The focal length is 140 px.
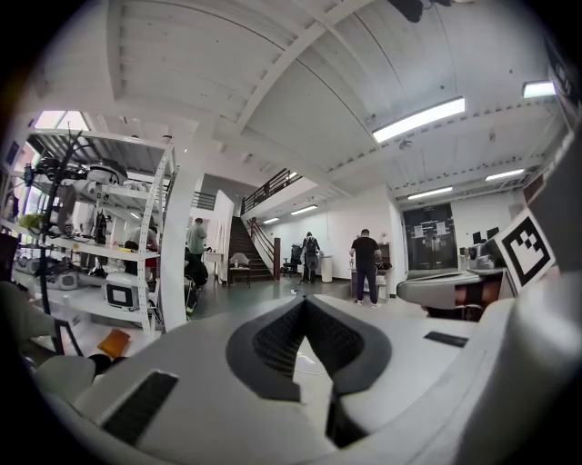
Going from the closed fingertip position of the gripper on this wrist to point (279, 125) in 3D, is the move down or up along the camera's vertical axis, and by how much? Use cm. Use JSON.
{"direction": "up", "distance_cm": 144.6}

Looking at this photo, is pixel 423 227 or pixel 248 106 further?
pixel 423 227

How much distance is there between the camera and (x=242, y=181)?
656.3cm

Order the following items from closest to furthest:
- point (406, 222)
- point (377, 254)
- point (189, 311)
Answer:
point (189, 311), point (377, 254), point (406, 222)

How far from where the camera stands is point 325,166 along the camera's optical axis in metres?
2.512

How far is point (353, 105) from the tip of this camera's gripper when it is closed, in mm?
1976

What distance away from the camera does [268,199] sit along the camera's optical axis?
443.3cm

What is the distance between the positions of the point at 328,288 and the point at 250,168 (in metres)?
6.912

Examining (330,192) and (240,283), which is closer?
(240,283)

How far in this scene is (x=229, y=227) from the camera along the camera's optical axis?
120.02 inches

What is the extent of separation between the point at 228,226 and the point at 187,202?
2.008 metres

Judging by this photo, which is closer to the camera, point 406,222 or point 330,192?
point 330,192

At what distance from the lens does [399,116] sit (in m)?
1.222

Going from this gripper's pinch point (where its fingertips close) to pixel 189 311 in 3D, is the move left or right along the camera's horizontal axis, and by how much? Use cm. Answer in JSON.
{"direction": "left", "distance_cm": 119.9}

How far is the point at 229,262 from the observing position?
2.782m

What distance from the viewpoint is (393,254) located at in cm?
255.1

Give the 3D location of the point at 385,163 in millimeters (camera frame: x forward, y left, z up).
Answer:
(2229, -1632, 1252)

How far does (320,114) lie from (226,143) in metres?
1.291

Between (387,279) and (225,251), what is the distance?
3533 millimetres

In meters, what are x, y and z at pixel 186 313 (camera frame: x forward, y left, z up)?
(1.088, 1.213, -0.924)

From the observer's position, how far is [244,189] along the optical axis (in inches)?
267.20

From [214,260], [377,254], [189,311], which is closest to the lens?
[189,311]

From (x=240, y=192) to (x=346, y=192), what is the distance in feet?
18.135

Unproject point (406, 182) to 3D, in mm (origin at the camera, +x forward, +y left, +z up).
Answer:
(2748, -2611, 1130)

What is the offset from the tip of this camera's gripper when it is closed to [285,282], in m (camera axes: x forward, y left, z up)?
(3.122, 0.363, -1.296)

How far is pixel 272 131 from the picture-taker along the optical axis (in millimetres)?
1679

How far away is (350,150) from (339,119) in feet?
2.185
